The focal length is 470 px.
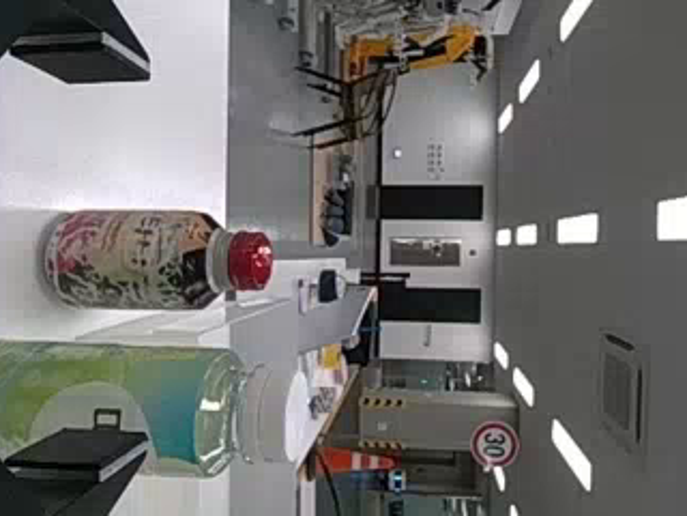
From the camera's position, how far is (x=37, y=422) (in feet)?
0.646

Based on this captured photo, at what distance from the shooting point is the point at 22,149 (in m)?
0.284

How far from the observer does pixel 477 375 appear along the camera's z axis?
24.059 ft

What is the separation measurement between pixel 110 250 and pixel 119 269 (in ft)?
0.041

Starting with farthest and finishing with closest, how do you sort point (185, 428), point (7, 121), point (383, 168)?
point (383, 168) → point (7, 121) → point (185, 428)

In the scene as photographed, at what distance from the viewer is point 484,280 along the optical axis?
7139 millimetres

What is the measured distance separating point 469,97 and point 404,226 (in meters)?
2.255

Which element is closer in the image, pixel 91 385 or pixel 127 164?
pixel 91 385

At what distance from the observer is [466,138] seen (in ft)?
23.252

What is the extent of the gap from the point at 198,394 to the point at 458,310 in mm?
7147

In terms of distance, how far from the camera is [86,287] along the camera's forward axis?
288mm

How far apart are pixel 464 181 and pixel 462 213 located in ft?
1.618

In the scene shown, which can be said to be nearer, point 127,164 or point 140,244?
point 140,244

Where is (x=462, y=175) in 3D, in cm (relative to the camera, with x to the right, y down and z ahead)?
(183.5, -127.1, 701.5)

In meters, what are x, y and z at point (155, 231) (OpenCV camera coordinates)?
(-0.108, -0.016, 0.277)

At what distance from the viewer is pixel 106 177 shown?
0.353 m

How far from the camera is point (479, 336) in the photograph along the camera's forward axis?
23.756 feet

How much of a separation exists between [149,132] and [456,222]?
702.7 centimetres

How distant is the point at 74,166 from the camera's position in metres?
0.323

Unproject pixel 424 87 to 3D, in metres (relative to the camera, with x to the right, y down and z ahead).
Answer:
(1.235, -2.608, 6.990)

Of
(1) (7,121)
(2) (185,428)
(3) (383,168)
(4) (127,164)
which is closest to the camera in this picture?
(2) (185,428)

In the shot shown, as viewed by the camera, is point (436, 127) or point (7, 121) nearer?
point (7, 121)

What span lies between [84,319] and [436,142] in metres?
7.113
